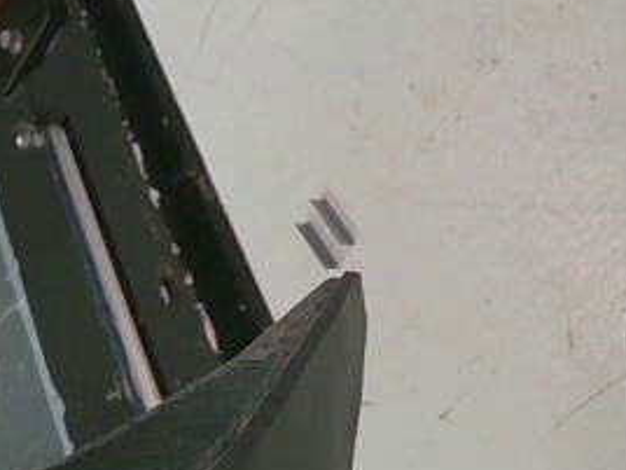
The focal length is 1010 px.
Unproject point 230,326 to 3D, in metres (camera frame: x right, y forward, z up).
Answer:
(-0.033, 0.444, -0.038)

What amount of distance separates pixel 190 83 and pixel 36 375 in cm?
18.1

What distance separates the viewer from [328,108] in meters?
0.401

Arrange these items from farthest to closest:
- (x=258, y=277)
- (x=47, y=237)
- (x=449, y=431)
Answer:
(x=47, y=237), (x=258, y=277), (x=449, y=431)

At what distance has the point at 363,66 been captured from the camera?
0.388m

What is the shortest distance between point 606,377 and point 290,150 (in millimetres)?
173

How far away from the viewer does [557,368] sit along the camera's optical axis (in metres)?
0.312

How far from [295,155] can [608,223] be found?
0.152 m

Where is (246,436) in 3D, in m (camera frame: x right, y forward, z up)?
(-0.005, 0.091, -0.017)

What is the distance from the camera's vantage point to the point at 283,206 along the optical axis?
0.419 metres

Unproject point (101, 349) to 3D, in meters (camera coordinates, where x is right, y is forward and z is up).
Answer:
(-0.097, 0.507, -0.054)

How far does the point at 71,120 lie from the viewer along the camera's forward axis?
0.549m

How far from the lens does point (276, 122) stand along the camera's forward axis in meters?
0.426

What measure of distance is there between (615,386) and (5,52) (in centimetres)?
42.2

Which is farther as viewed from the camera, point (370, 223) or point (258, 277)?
point (258, 277)

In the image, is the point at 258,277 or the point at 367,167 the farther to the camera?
the point at 258,277

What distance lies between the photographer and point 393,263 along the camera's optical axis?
0.369 m

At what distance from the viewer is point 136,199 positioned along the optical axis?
19.61 inches

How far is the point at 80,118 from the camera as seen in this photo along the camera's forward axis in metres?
0.541

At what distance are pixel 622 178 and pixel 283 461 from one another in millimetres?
225

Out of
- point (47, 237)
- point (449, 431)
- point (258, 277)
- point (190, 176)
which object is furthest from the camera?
point (47, 237)

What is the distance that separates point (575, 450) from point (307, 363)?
218mm

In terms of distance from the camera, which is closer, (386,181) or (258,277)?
(386,181)
